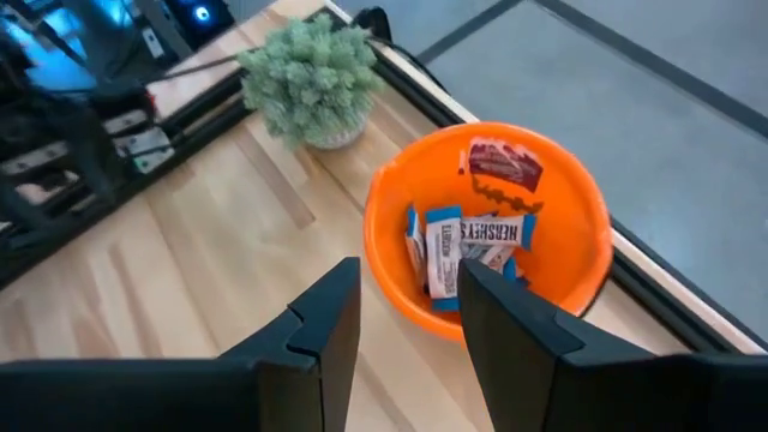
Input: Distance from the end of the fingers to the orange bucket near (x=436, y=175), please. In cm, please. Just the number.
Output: 24.5
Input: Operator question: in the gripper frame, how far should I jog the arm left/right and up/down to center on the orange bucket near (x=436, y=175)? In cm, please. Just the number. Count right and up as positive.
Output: (3.7, -3.5)
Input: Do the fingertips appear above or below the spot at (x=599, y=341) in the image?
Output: above
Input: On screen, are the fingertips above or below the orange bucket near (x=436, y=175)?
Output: below
